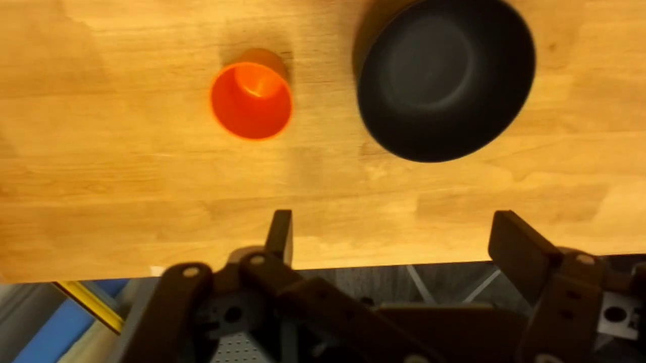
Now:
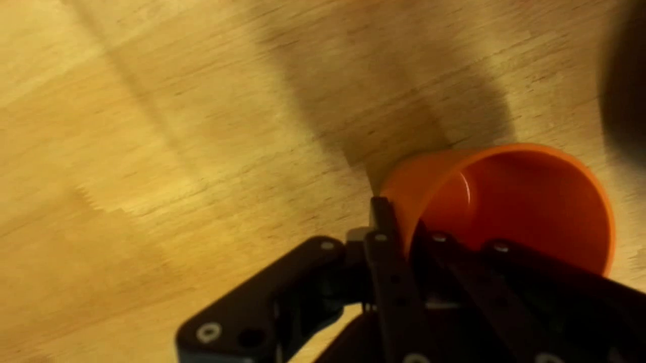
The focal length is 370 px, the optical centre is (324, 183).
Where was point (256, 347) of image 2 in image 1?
on the gripper
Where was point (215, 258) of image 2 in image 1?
[136, 75]
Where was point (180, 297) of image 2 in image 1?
[105, 94]
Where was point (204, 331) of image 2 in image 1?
on the gripper
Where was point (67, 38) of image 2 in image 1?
out of view
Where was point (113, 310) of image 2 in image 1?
[55, 90]
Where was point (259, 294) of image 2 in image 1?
on the gripper
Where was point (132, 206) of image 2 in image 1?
[93, 23]
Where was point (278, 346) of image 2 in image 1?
on the gripper
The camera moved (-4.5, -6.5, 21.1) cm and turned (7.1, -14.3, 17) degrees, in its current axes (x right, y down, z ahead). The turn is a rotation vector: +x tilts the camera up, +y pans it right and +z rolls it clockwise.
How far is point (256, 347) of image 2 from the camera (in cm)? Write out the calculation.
Match in image 1: it moves with the camera, so can't triangulate
Depth ≈ 8.6 cm
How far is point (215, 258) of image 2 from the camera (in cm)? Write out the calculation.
Match in image 1: (136, 75)
Lens distortion: small
With the camera's turn undone = (136, 75) rotated by (-7.1, 14.3, -17) degrees = (229, 170)
Parallax in y = 170 - 258 = -88 px
Pixels from centre = 170 - 183 = -13 px
Depth = (focal length * move down - pixels from centre * move ahead) / parallax = (370 * (-6.5) - (-13) * 21.1) / (-88) = (-2405 - (-274.3)) / (-88) = -2130.7 / (-88) = 24.2 cm
